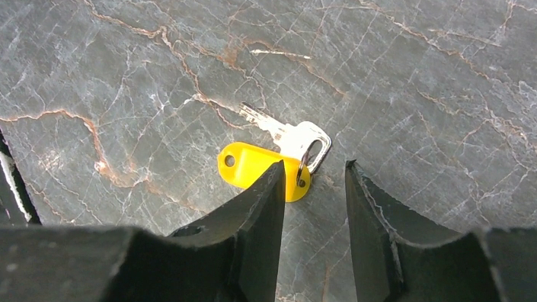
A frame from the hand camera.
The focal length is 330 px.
- Relative to where the hand is now, is the yellow key near 249,165 left or right? Answer in a sentence.
- For the yellow key near 249,165, it's left.
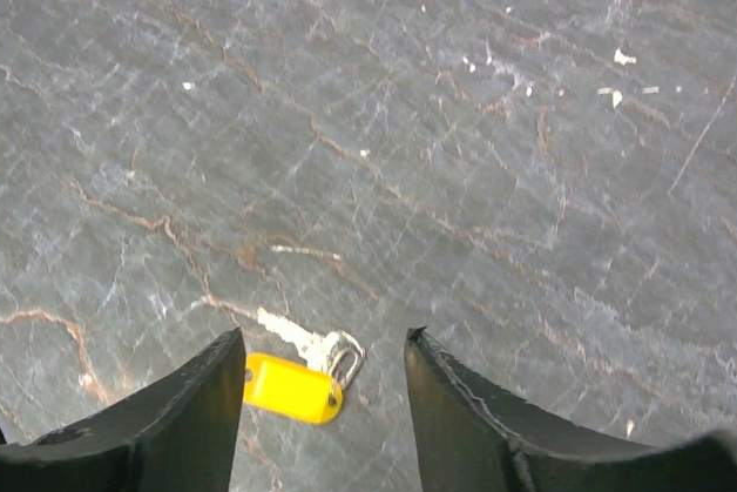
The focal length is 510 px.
- Relative to where the hand is now, is the yellow key near 295,386 left or right? Answer in a sentence.
- For the yellow key near 295,386, it's left.
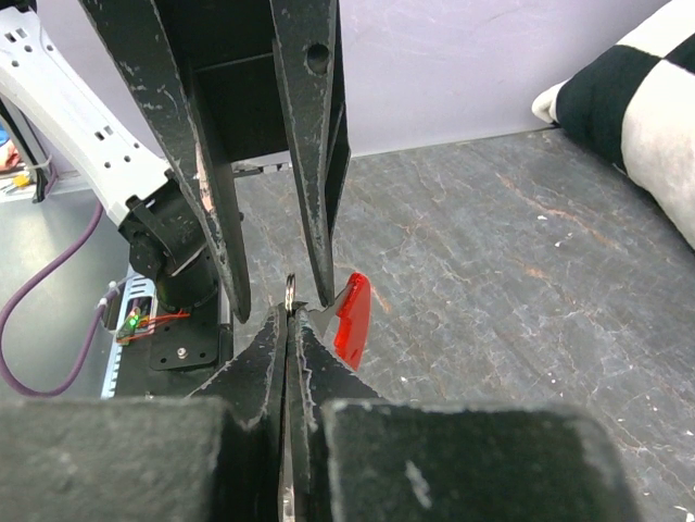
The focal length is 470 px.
- Relative to where the hand is now, is the red tag near 352,317 left or right? Answer in a sentence.
- For the red tag near 352,317, it's right.
